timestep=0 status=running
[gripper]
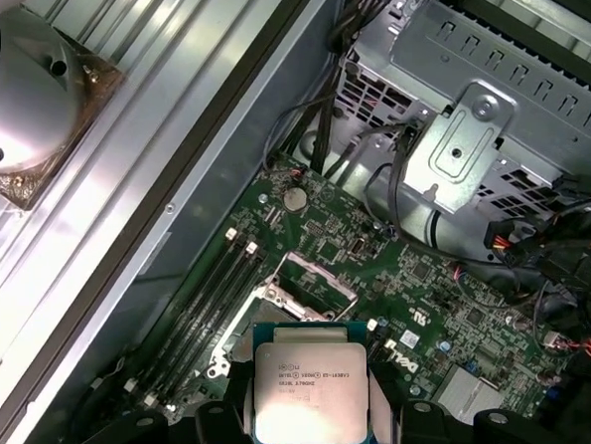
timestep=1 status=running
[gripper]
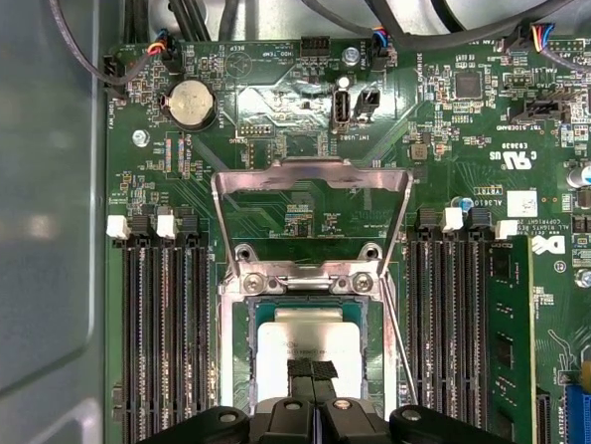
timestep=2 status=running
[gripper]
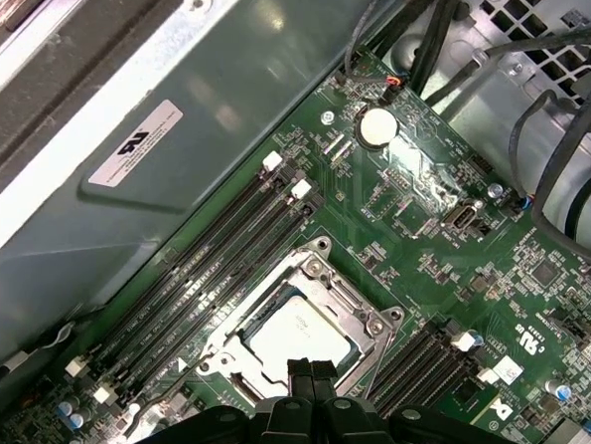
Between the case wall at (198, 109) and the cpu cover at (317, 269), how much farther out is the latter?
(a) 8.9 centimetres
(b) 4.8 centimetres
(a) 8.9 centimetres
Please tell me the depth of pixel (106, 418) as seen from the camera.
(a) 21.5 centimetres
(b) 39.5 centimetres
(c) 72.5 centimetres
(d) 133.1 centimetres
(a) 21.5 centimetres
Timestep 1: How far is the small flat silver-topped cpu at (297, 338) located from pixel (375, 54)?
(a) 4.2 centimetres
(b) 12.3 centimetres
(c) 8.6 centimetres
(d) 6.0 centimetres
(b) 12.3 centimetres
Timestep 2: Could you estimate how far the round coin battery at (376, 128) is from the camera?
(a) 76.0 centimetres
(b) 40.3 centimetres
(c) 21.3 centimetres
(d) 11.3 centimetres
(c) 21.3 centimetres
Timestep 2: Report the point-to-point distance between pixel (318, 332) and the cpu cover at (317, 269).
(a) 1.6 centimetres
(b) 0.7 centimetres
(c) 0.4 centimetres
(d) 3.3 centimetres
(d) 3.3 centimetres
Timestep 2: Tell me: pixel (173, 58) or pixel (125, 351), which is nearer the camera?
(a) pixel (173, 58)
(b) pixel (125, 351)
(a) pixel (173, 58)
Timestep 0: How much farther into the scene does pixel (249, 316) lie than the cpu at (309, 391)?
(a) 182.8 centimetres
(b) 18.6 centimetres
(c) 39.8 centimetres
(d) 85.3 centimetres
(b) 18.6 centimetres
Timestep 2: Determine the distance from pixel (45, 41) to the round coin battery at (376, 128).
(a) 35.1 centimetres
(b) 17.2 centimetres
(b) 17.2 centimetres
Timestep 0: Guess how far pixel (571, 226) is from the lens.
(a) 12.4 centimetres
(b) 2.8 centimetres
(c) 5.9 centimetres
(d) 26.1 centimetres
(d) 26.1 centimetres
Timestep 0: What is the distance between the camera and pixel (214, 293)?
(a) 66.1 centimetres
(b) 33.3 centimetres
(b) 33.3 centimetres
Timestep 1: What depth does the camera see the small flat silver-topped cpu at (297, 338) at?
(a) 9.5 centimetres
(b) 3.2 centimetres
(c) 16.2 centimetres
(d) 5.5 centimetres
(c) 16.2 centimetres
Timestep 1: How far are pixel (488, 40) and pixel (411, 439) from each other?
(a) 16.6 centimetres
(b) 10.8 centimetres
(a) 16.6 centimetres
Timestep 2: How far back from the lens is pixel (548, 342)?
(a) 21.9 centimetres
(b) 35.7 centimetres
(a) 21.9 centimetres
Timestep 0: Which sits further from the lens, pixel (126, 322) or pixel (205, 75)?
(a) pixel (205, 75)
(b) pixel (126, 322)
(a) pixel (205, 75)
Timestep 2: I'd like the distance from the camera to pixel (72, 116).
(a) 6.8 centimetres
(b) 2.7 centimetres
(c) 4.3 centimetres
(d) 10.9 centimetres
(a) 6.8 centimetres
